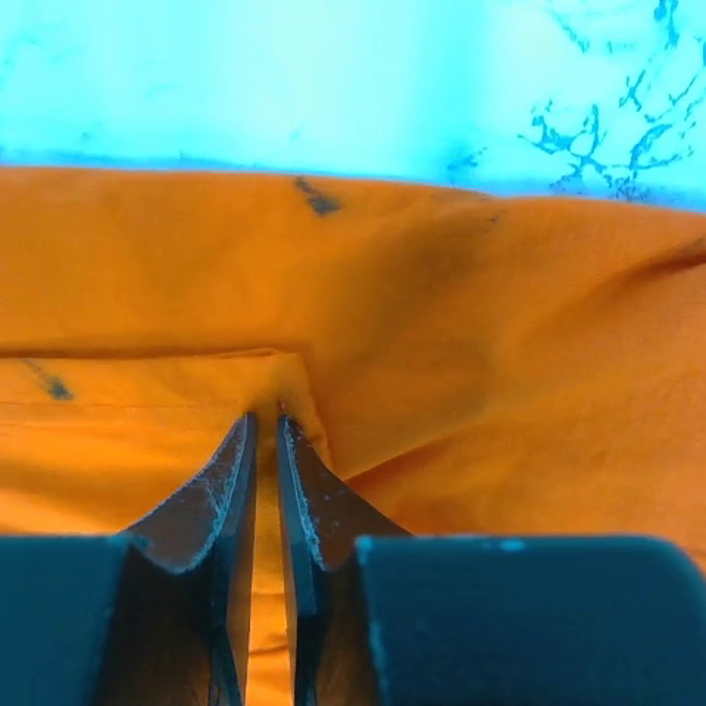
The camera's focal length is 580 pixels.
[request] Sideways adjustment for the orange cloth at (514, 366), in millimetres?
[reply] Right: 56 mm
